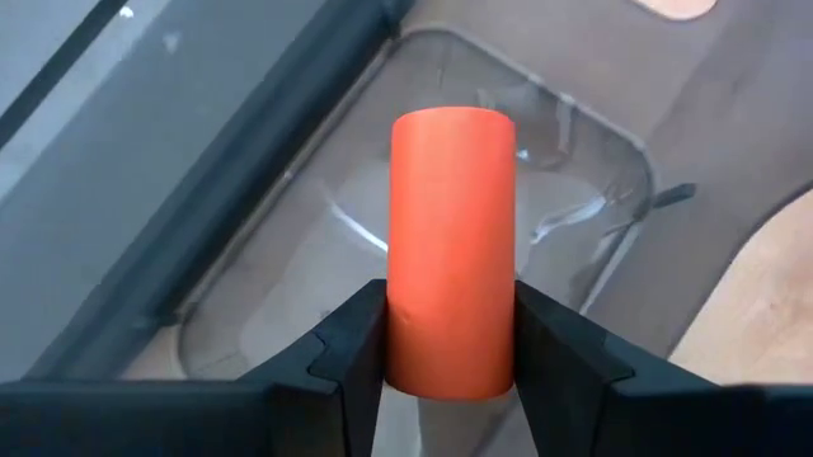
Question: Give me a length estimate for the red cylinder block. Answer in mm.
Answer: 62 mm

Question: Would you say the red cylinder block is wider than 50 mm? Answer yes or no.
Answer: No

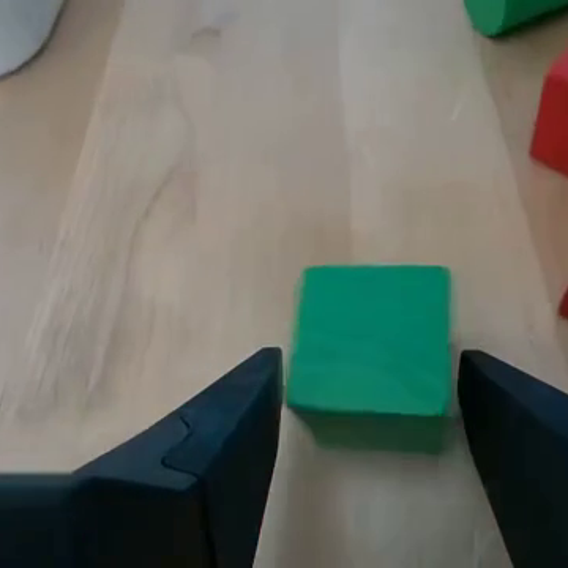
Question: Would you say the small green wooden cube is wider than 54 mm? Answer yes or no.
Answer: No

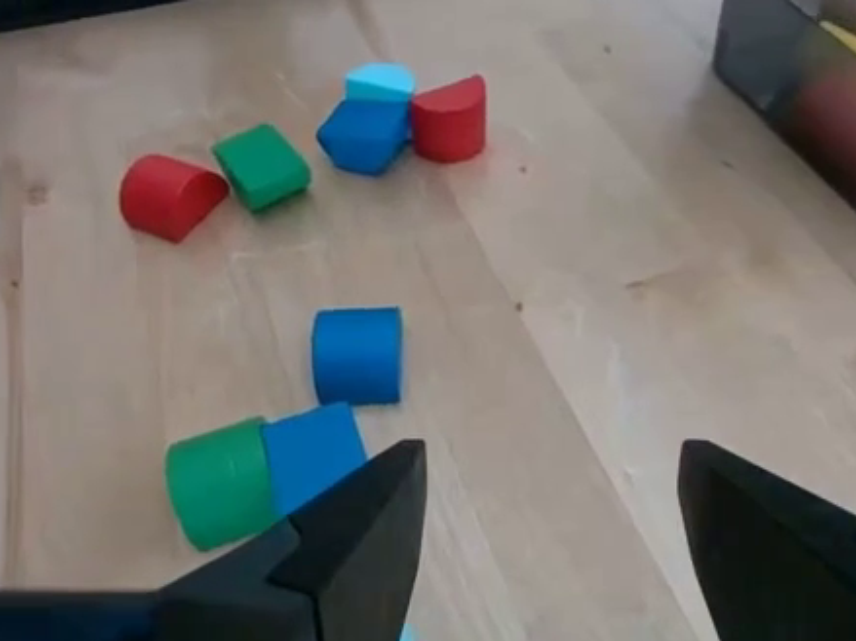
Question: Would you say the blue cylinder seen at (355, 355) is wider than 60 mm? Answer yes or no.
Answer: No

